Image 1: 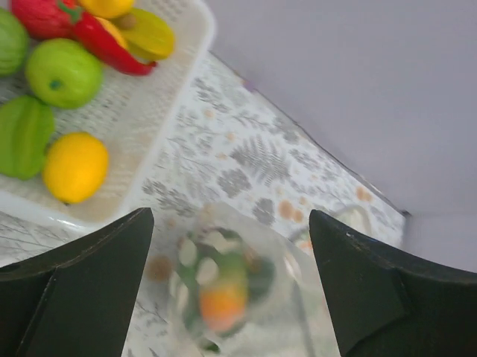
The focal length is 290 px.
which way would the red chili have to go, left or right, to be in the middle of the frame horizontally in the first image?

right

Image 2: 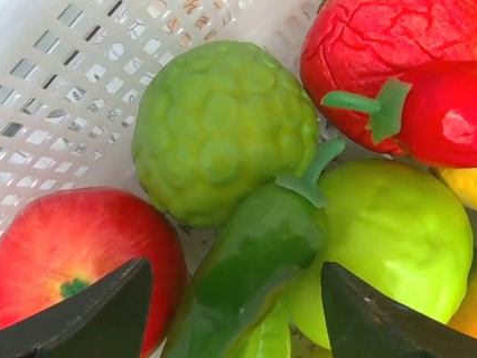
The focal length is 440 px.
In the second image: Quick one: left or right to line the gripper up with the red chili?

right

